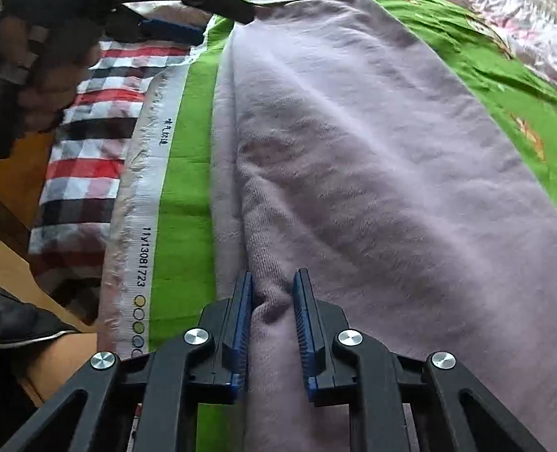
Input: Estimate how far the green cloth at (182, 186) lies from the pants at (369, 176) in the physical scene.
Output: 0.103m
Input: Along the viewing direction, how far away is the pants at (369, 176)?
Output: 0.146m
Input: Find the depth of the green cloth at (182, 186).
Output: 0.166m
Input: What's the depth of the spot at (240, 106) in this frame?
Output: 0.181m
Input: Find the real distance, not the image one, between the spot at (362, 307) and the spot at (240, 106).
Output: 0.139m
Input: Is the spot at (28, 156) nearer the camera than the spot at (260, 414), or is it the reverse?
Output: the spot at (260, 414)
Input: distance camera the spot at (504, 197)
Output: 0.148m
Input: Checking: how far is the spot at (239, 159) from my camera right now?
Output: 0.160m
